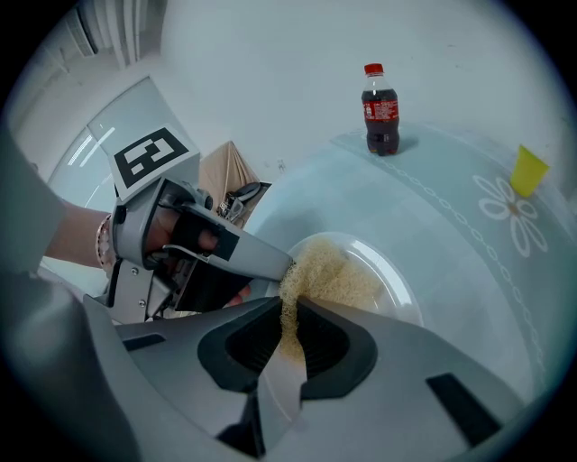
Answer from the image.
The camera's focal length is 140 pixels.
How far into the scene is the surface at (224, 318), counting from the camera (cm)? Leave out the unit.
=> 6.8
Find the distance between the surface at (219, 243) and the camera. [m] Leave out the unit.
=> 0.088
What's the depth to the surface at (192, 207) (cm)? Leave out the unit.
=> 7.8
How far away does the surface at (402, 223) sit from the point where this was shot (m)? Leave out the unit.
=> 0.128
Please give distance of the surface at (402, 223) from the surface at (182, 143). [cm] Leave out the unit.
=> 21.7
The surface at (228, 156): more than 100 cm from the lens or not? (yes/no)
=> Yes
